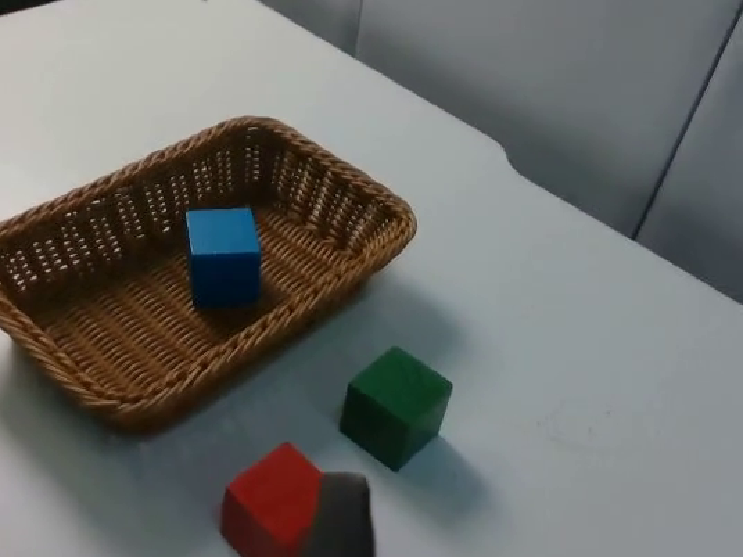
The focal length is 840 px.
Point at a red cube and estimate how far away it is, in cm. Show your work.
Location: (273, 511)
Edge pixels: (238, 552), (319, 471)
Apparent size = √((319 - 238)² + (552 - 471)²) = 115 px
Real size ≈ 6.7 cm
Depth = focal length · real size / apparent size = 840 · 6.7 / 115 = 48.9 cm
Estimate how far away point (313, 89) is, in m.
0.911
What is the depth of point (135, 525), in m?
0.508
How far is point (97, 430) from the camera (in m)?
0.556
